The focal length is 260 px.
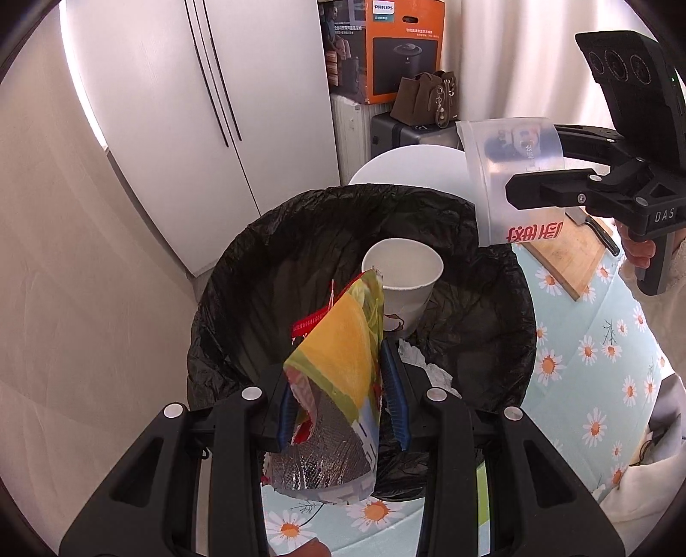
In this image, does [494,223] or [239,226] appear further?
[239,226]

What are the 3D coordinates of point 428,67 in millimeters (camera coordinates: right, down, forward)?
(389, -952, 863)

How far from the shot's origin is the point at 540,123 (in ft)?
0.305

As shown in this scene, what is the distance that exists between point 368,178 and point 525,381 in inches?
16.86

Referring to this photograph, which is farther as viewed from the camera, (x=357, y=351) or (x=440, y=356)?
(x=440, y=356)

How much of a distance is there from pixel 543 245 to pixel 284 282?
453mm

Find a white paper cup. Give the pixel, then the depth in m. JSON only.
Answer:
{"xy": [402, 274], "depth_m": 0.244}

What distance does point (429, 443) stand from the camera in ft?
0.214

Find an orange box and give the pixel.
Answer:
(402, 46)

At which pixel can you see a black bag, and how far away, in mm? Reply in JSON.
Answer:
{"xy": [266, 257], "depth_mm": 232}

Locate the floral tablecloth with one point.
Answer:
(600, 364)

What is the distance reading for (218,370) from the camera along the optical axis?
142mm

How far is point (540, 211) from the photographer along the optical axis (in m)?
0.108

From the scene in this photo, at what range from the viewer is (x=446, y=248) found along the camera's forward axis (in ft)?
0.798

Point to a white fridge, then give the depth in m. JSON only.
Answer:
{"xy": [206, 107], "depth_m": 0.789}

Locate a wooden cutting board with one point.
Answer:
(570,253)

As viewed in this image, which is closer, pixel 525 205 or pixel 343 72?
pixel 525 205

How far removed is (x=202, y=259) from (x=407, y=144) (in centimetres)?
118.2

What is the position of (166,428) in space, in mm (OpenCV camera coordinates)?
(-51, 44, 55)

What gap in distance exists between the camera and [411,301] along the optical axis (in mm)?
247

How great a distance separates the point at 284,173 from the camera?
124.2cm

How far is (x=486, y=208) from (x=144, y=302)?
0.826 metres

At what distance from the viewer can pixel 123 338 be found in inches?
17.27
